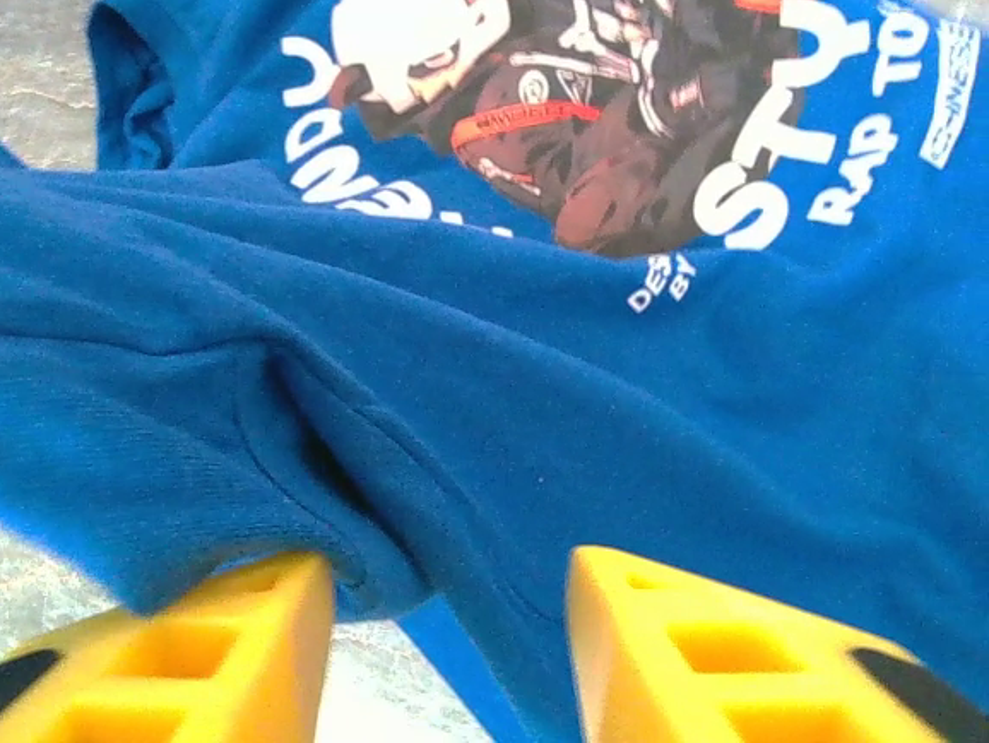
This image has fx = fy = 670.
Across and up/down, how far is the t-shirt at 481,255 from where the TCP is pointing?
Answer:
Right by 9 mm, then up by 9 mm.
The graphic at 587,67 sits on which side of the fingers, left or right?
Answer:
Right.
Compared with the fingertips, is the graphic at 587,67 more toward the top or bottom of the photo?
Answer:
Top.
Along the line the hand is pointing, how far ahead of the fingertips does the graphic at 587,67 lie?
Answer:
186 mm.
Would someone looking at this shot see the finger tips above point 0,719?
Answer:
Yes.
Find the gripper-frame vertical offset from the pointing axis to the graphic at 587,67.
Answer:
Up by 51 mm.
